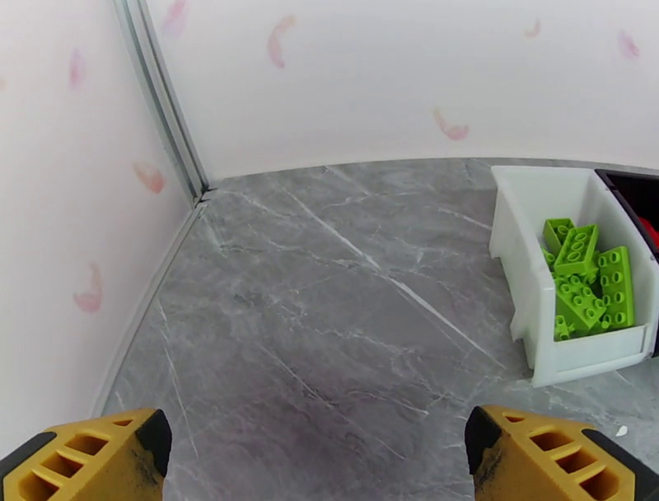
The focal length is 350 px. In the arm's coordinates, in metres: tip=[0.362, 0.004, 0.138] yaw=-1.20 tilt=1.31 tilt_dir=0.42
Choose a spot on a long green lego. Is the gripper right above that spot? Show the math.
Long green lego: pixel (607, 263)
Going straight down, the gripper lands at: (358, 493)
Offset right in the image ≈ 0.228 m
Offset up in the image ≈ 0.116 m
Image right, in the arm's axes = (cos(yaw), sin(yaw)) = (cos(-1.20), sin(-1.20)) = (0.362, -0.932)
Image up, in the arm's axes = (-sin(yaw), cos(yaw)) = (0.932, 0.362)
Move = offset right × image right + offset up × image up = 0.228 × (0.362, -0.932) + 0.116 × (0.932, 0.362) = (0.191, -0.171) m
New position = tip + move = (0.362, 0.004) + (0.191, -0.171) = (0.553, -0.167) m
Distance to move = √(0.191² + (-0.171)²) = 0.256 m
Lined up (within 0.02 m)? 0.256 ≥ 0.02, so no
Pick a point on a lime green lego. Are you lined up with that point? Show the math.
Lime green lego: pixel (557, 228)
Going straight down, the gripper lands at: (358, 493)
Offset right in the image ≈ 0.219 m
Offset up in the image ≈ 0.192 m
Image right, in the arm's axes = (cos(yaw), sin(yaw)) = (cos(-1.20), sin(-1.20)) = (0.362, -0.932)
Image up, in the arm's axes = (-sin(yaw), cos(yaw)) = (0.932, 0.362)
Move = offset right × image right + offset up × image up = 0.219 × (0.362, -0.932) + 0.192 × (0.932, 0.362) = (0.258, -0.135) m
New position = tip + move = (0.362, 0.004) + (0.258, -0.135) = (0.620, -0.131) m
Distance to move = √(0.258² + (-0.135)²) = 0.291 m
Lined up (within 0.02 m)? 0.291 ≥ 0.02, so no
